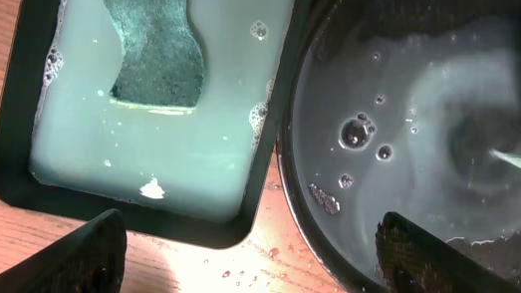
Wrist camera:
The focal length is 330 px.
From the hand camera's perspective, the green sponge @ (152, 25) is offset from the gripper centerline by 1.0 inches up.
The lateral move that lines the hand up with the green sponge @ (152, 25) is 2.9 inches left.
The axial distance from the jaws to the pan @ (330, 135) is 6.6 inches.
From the fingertips, the distance to the small dark green rectangular tray @ (12, 135) comes to 8.7 inches.
Measured along the approach axis, the fingertips are short of the green sponge @ (152, 25) by 6.8 inches.
Taken left-right from the claw, the pan @ (330, 135) is located 2.6 inches right.
